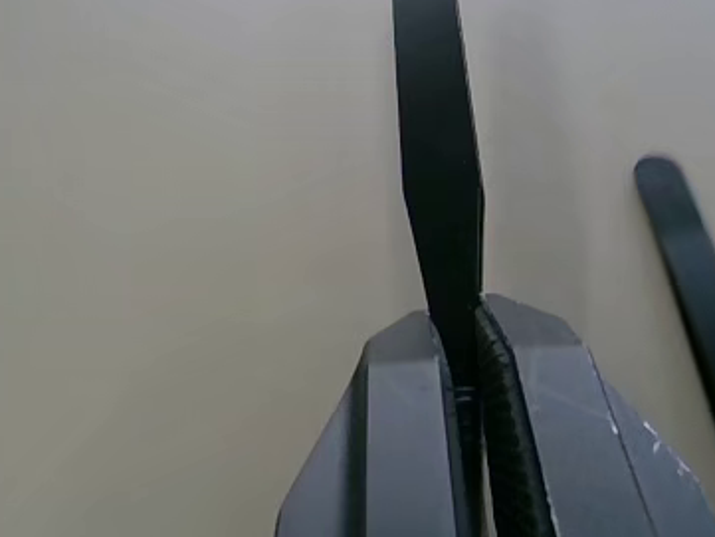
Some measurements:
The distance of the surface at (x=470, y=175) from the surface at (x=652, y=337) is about four centimetres.
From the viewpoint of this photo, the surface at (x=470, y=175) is eleven centimetres away.
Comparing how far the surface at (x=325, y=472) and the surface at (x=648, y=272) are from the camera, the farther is the surface at (x=648, y=272).
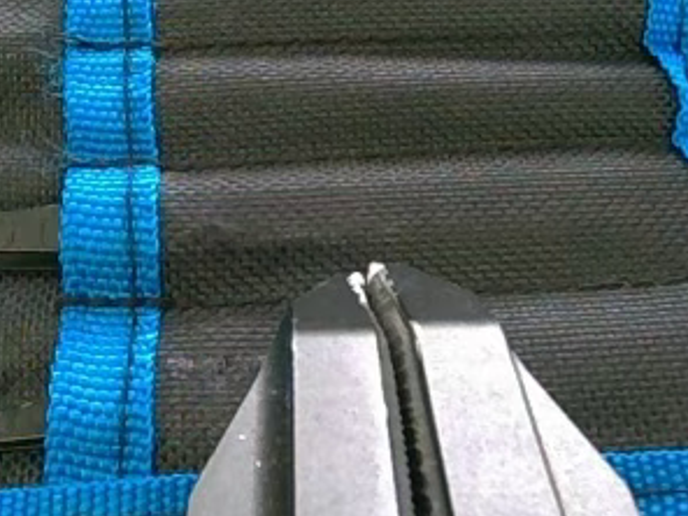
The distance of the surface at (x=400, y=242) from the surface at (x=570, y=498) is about five centimetres.
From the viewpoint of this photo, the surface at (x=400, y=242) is eleven centimetres away.
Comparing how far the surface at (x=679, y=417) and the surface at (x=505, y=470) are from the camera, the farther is the surface at (x=679, y=417).
